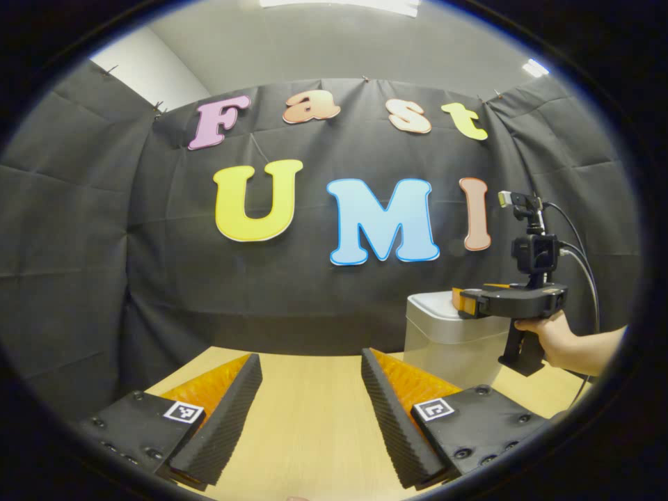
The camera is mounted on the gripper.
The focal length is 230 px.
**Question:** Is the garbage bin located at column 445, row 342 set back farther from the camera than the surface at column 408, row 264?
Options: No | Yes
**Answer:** No

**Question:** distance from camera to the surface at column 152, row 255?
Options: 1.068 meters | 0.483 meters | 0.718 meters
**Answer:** 0.718 meters

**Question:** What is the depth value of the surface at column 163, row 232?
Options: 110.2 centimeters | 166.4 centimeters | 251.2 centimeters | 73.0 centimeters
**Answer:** 73.0 centimeters

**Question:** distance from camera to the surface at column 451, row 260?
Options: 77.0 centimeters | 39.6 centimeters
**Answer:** 77.0 centimeters

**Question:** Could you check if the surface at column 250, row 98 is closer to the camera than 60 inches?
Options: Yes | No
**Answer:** Yes

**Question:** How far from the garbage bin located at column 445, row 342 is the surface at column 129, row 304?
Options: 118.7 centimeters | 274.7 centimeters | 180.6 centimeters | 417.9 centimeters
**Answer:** 118.7 centimeters

